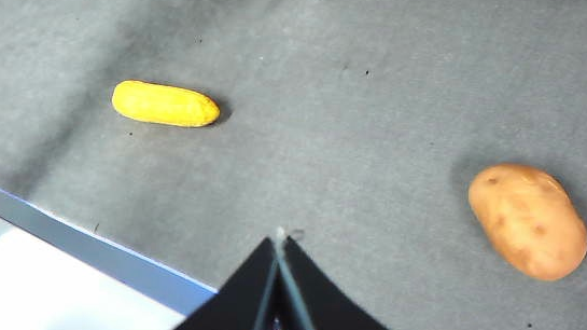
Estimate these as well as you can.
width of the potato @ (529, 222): 6.2 cm.
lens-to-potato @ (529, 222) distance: 33.5 cm.
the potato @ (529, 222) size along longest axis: 9.0 cm.
